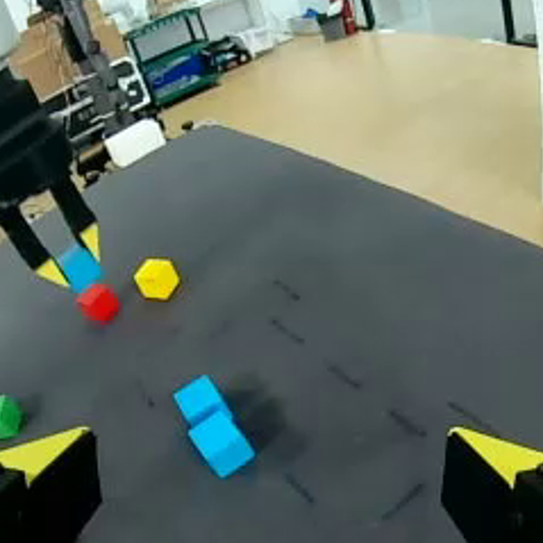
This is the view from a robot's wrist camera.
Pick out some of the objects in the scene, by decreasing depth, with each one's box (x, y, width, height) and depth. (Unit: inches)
1. red cube: [77, 282, 41, 41], 19.3 in
2. yellow cube: [134, 259, 45, 41], 19.2 in

